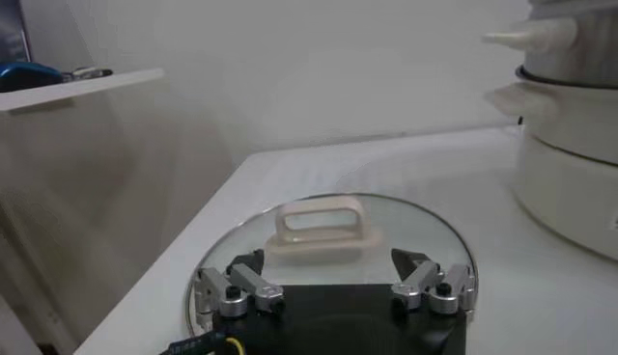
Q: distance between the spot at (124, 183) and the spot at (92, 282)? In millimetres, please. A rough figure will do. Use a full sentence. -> The segment joining the spot at (124, 183) and the spot at (92, 282) has a length of 408 mm.
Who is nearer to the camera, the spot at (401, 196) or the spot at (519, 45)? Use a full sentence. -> In the comparison between the spot at (401, 196) and the spot at (519, 45), the closer to the camera is the spot at (519, 45).
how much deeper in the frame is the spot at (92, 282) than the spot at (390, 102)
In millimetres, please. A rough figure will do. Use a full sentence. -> The difference in camera distance, the spot at (92, 282) minus the spot at (390, 102), is 340 mm.
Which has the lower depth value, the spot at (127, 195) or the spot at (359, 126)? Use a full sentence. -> In the comparison between the spot at (127, 195) and the spot at (359, 126), the closer to the camera is the spot at (359, 126).
